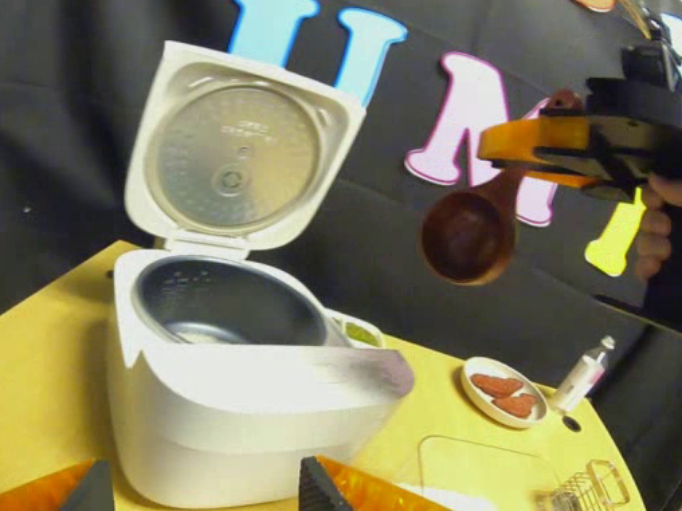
Please tell me the depth of the spot at pixel (338, 196) as seen from the camera. [inches] No need to be exact.
33

The white rice cooker at pixel (226, 385) vs the spot at pixel (501, 372), which is nearer the lens?
white rice cooker at pixel (226, 385)

How far is the spot at pixel (508, 420) from where the picture was taken? [inches] No need to be exact.
26

Tell me the distance from the camera to the spot at pixel (250, 341). [inches] No need to be exact.
20

